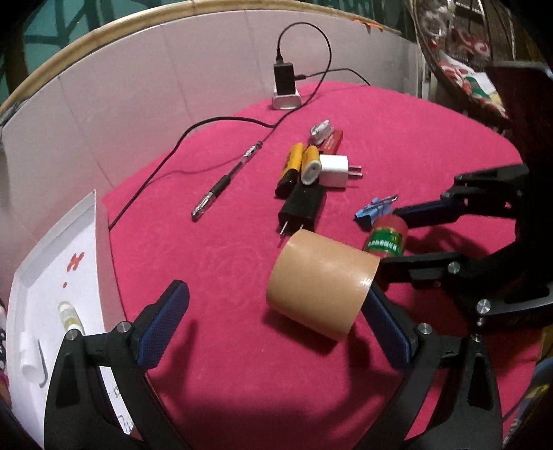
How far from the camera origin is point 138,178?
30.5cm

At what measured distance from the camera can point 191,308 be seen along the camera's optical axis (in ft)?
0.470

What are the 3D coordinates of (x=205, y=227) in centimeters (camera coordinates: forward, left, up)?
(19.8, 6.6, -0.1)

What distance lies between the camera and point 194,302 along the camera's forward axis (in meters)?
0.147

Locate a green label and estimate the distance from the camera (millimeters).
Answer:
(386,235), 127 millimeters

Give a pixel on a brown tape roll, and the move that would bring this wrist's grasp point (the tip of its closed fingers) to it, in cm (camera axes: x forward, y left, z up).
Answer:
(321, 287), offset (-3.6, -2.2, 0.7)

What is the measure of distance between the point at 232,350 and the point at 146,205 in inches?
8.43

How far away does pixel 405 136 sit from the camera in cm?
26.0

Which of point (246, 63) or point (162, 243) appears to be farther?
point (246, 63)

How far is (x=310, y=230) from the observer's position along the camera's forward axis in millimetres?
164

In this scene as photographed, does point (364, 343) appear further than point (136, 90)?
No

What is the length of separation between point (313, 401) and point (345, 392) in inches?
0.77

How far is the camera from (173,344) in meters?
0.125

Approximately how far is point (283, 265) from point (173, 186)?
218mm

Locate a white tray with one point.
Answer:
(52,277)

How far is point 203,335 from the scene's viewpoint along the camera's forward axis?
12.9 centimetres

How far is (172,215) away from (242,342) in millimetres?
159

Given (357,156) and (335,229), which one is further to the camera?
(357,156)

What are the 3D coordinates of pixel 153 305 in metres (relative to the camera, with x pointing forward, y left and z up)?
(0.081, 0.055, -0.036)

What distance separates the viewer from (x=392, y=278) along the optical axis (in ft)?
0.367
